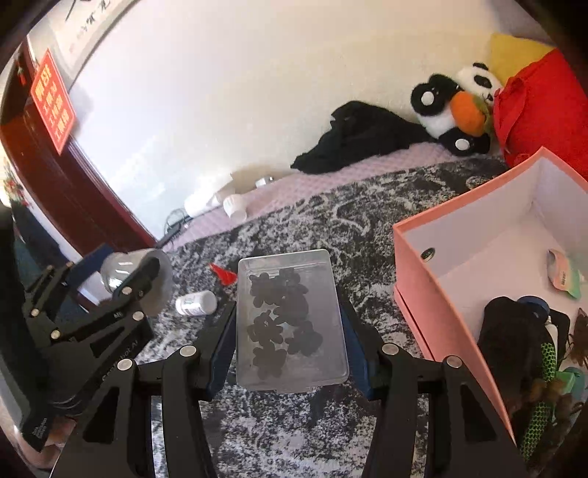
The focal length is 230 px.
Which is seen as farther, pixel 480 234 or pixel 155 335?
pixel 155 335

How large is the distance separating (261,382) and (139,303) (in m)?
0.09

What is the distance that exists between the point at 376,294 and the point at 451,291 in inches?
3.88

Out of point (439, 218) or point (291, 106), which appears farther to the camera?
point (291, 106)

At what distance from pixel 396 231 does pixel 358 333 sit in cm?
10.9

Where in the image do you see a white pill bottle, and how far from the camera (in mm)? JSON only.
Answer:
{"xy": [195, 303], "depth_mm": 360}

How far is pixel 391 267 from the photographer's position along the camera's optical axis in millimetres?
282

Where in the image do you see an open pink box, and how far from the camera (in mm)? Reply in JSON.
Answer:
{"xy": [415, 257], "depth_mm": 144}

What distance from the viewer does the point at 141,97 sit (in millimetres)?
487

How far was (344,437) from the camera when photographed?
167 millimetres

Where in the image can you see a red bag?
[540, 110]

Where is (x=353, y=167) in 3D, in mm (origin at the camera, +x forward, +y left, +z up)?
(485, -149, 193)

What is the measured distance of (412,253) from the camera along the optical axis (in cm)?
14.8

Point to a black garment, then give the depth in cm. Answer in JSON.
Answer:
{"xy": [353, 136], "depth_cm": 48.4}

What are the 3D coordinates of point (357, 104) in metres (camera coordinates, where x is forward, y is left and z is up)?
(0.471, -0.174, 0.370)

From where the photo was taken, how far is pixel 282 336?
105 millimetres

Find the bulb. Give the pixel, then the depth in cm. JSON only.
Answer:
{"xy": [162, 283], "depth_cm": 15.0}

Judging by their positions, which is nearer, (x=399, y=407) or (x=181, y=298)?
(x=399, y=407)

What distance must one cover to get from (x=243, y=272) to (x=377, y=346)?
79mm

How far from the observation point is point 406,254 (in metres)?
0.16

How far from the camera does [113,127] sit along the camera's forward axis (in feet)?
1.83

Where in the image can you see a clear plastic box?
(290, 320)

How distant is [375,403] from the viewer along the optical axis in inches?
7.11
